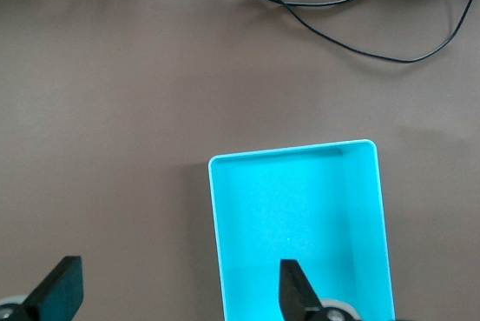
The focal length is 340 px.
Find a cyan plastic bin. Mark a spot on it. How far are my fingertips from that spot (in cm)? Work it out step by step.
Where the fingertips would meet: pixel (184, 264), depth ≈ 16.4 cm
Cyan plastic bin: pixel (303, 203), depth ≈ 58.0 cm
Ahead = object depth − fingertip depth = 58.0 − 16.4 = 41.6 cm
Right of the fingertips ≈ 17.9 cm
Down from the fingertips ≈ 4.7 cm
Total distance = √(ahead² + right² + down²) = √(41.6² + 17.9² + 4.7²) = 45.5 cm
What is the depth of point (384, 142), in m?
0.58
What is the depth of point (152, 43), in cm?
59.0
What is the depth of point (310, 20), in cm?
58.9
